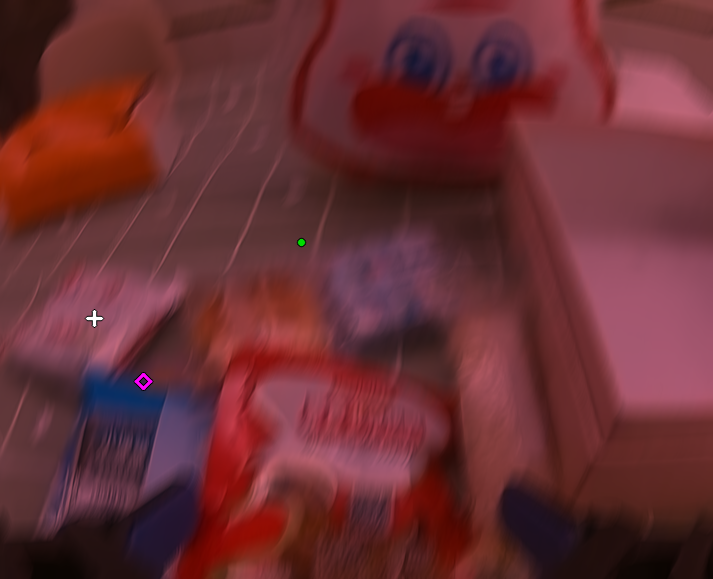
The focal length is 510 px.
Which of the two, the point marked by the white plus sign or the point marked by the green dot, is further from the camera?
The point marked by the green dot
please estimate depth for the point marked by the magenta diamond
23.1 centimetres
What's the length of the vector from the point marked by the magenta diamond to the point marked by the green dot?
12.2 centimetres
